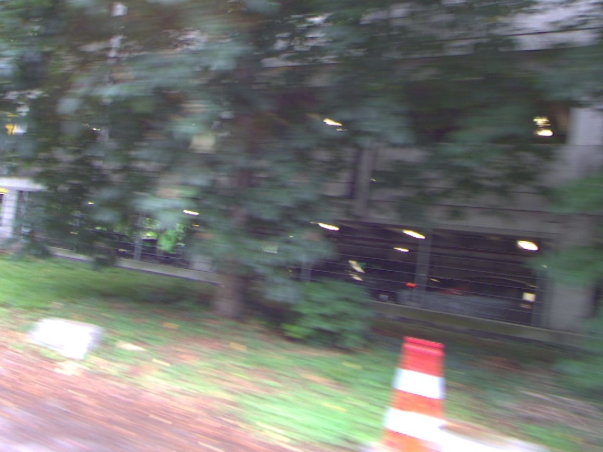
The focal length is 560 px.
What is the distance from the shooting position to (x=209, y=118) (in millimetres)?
4717

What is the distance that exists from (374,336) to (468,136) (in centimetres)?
351

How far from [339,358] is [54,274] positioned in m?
6.27

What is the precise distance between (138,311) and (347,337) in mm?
2995

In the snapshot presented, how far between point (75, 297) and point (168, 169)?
382 cm

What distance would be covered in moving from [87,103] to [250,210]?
2172 millimetres

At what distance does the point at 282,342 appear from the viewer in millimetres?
6752

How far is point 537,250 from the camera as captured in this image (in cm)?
1739

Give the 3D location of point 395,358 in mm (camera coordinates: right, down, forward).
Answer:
(1152, 1578, 6909)

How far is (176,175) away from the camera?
4.97m

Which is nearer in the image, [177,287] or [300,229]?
[300,229]

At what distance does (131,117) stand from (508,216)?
7.61m

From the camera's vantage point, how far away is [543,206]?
33.6 feet

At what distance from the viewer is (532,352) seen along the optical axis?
30.1 ft

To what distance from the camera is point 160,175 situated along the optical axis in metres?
5.42

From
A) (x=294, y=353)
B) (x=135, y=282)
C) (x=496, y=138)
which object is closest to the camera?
(x=496, y=138)

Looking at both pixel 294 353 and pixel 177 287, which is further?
pixel 177 287

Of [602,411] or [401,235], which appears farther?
[401,235]

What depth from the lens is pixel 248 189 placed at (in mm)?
7907

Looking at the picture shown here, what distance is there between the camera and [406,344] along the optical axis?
797 centimetres

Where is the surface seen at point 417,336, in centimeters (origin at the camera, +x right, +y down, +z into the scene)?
(190, 176, 930)

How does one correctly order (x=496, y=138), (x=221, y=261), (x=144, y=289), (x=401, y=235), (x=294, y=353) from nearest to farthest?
(x=496, y=138) < (x=221, y=261) < (x=294, y=353) < (x=144, y=289) < (x=401, y=235)

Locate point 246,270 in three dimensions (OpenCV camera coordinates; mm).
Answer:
(-657, 504, 6530)
